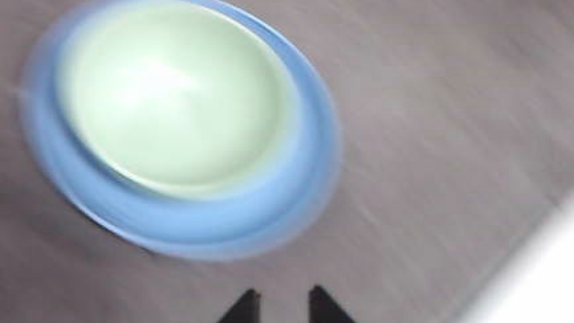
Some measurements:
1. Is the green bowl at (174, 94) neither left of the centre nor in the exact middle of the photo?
no
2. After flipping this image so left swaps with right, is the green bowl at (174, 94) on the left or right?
right
